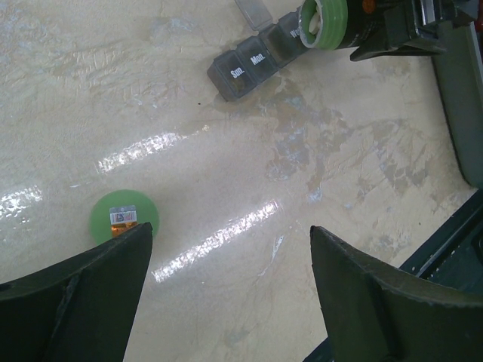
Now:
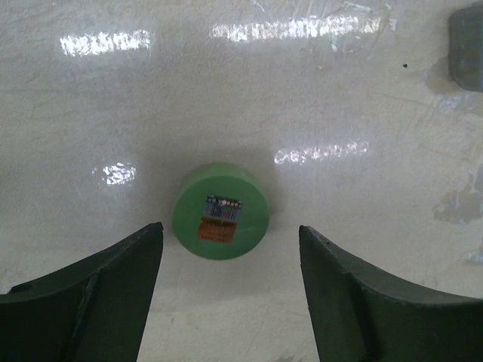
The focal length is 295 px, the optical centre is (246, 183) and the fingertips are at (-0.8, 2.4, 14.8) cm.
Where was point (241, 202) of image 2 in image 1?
[134, 206]
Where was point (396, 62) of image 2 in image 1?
[193, 103]
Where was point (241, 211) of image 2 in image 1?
[136, 211]
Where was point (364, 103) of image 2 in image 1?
[187, 129]
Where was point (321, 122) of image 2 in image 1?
[168, 147]
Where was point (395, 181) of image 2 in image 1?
[230, 166]
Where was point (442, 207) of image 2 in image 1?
[269, 172]
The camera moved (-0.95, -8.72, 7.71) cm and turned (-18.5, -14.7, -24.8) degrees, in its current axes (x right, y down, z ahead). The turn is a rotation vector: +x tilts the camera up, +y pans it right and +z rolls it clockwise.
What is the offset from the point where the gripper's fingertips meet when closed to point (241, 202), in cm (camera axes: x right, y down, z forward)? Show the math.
Same point in image 1: (134, 206)
Lens distortion: small
Without the rotation = (134, 206) rotated by (18.5, 14.7, 24.8) degrees = (231, 80)
Parallax in y = 80 - 202 = -122 px
Pixels from centre = 80 - 183 = -103 px
Depth = (focal length * move down - pixels from centre * move ahead) / parallax = (295 * (-8.72) - (-103) * 7.71) / (-122) = (-2572.4 - (-794.13)) / (-122) = -1778.27 / (-122) = 14.6 cm
Right of the camera = (x - centre x) * depth / focal length = (241 - 246) * 14.6 / 295 = -0.2 cm
Down from the camera = (y - centre y) * depth / focal length = (202 - 183) * 14.6 / 295 = 0.9 cm
Offset = (right, down, depth) - fingertips = (-0.2, 0.9, 14.6) - (-0.8, 2.4, 14.8) = (0.6, -1.5, -0.2) cm
If I closed now, would that point be between the fingertips? maybe
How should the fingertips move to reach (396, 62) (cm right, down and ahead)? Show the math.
Same point in image 1: (193, 103)
Lens distortion: small
Without the rotation = (193, 103) rotated by (18.5, 14.7, 24.8) degrees = (333, -12)
Parallax in y = -12 - 62 = -74 px
Pixels from centre = -12 - 183 = -195 px
Depth = (focal length * move down - pixels from centre * move ahead) / parallax = (295 * (-8.72) - (-195) * 7.71) / (-74) = (-2572.4 - (-1503.45)) / (-74) = -1068.95 / (-74) = 14.4 cm
Right of the camera = (x - centre x) * depth / focal length = (396 - 246) * 14.4 / 295 = 7.3 cm
Down from the camera = (y - centre y) * depth / focal length = (62 - 183) * 14.4 / 295 = -5.9 cm
Offset = (right, down, depth) - fingertips = (7.3, -5.9, 14.4) - (-0.8, 2.4, 14.8) = (8.1, -8.3, -0.4) cm
If I closed now, would that point be between the fingertips? no
